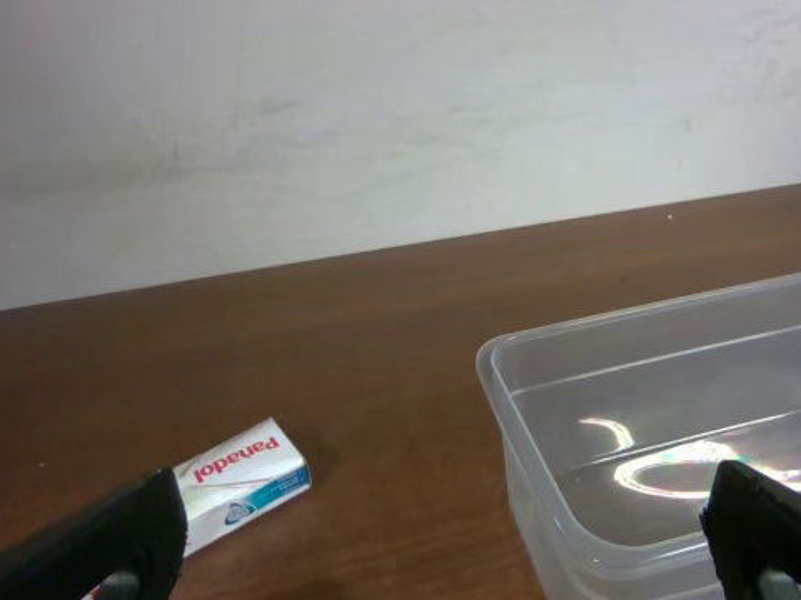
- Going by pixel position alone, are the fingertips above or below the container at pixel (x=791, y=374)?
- Below.
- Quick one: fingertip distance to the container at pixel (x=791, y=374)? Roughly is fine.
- About 0.31 meters.
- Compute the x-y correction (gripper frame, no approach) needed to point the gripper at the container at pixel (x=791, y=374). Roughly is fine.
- 0.20 meters to the right / 0.11 meters down.
